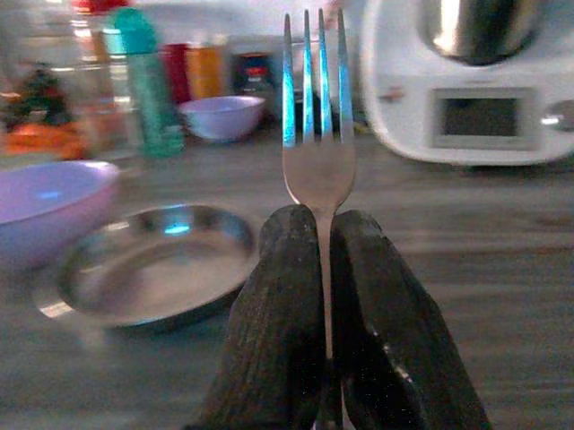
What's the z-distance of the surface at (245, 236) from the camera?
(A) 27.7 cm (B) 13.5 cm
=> A
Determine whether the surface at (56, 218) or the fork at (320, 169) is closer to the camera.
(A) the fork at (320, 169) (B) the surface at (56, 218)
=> A
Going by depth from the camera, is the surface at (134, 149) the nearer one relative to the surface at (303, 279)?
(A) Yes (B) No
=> B
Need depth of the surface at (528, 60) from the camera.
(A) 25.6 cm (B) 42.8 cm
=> B
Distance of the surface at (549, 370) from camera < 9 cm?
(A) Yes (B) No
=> B
